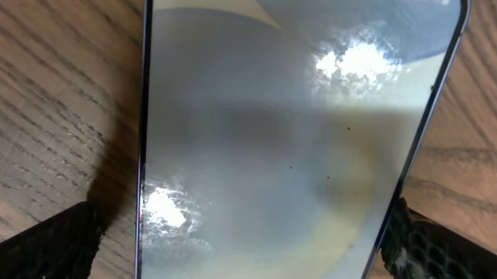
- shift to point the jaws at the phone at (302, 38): right by 1 inch / up by 2 inches
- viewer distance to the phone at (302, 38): 3 inches
